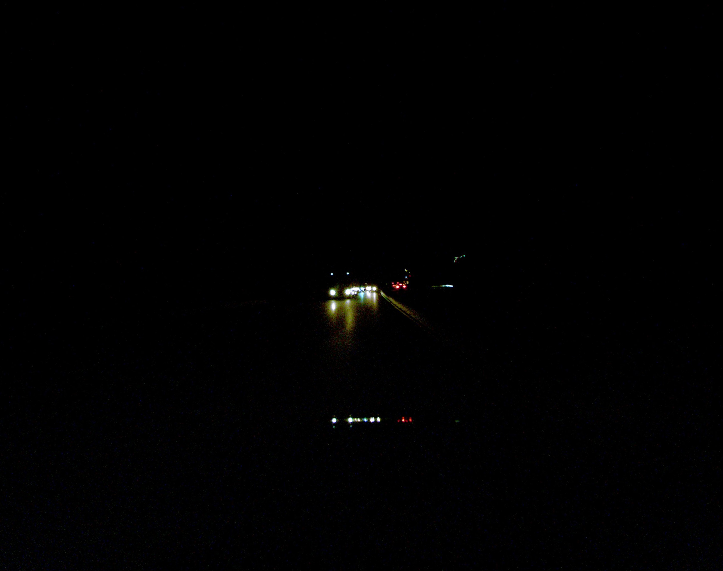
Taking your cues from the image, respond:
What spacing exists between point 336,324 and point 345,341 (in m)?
3.33

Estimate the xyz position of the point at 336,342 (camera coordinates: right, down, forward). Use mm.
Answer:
(-770, 1598, 7515)

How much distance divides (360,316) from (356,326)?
3.15 meters

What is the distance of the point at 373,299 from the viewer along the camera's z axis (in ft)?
92.3

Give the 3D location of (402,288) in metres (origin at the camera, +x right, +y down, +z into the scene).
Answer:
(8.03, 0.07, 51.79)

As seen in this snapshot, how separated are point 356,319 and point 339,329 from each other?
9.39ft

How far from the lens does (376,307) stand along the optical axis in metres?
18.7

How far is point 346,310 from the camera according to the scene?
16.9m

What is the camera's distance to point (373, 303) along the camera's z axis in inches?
895

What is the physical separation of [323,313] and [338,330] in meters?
6.20

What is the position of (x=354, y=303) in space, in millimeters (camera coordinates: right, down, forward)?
(-727, 1363, 22450)

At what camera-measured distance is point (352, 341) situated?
756 centimetres

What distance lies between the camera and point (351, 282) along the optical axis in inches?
1234

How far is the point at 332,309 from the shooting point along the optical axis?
59.1ft

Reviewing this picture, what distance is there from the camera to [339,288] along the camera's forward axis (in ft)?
102

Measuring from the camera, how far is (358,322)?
11280 millimetres
